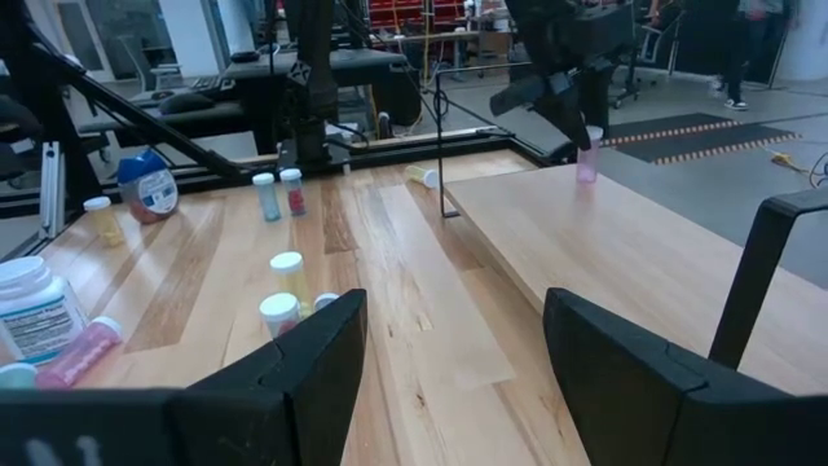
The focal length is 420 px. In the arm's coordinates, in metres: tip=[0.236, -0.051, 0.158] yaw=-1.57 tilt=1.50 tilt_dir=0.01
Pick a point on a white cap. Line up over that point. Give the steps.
White cap: at (286, 263)
Going straight down, the gripper lands: below the image
Gap right in the image ≈ -0.131 m
Gap up in the image ≈ 0.215 m
Image right, in the arm's axes = (cos(yaw), sin(yaw)) = (cos(-1.57), sin(-1.57)) = (0.001, -1.000)
Image up, in the arm's axes = (-sin(yaw), cos(yaw)) = (1.000, 0.001)
Move = gap right * image right + gap up * image up = -0.131 * (0.001, -1.000) + 0.215 * (1.000, 0.001) = (0.215, 0.131) m
Goal = tip + move = (0.236, -0.051) + (0.215, 0.131) = (0.451, 0.080) m
Distance to move = sqrt(0.215^2 + 0.131^2) = 0.252 m
Lined up before the move (within 0.02 m)? 0.252 >= 0.02, so no
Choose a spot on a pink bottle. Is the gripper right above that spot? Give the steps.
Pink bottle: at (98, 337)
Going straight down, the gripper lands: below the image
Gap right in the image ≈ -0.299 m
Gap up in the image ≈ 0.192 m
Image right, in the arm's axes = (cos(yaw), sin(yaw)) = (cos(-1.57), sin(-1.57)) = (0.001, -1.000)
Image up, in the arm's axes = (-sin(yaw), cos(yaw)) = (1.000, 0.001)
Move = gap right * image right + gap up * image up = -0.299 * (0.001, -1.000) + 0.192 * (1.000, 0.001) = (0.192, 0.299) m
Goal = tip + move = (0.236, -0.051) + (0.192, 0.299) = (0.428, 0.248) m
Distance to move = sqrt(0.192^2 + 0.299^2) = 0.355 m
Lined up (within 0.02 m)? 0.355 >= 0.02, so no
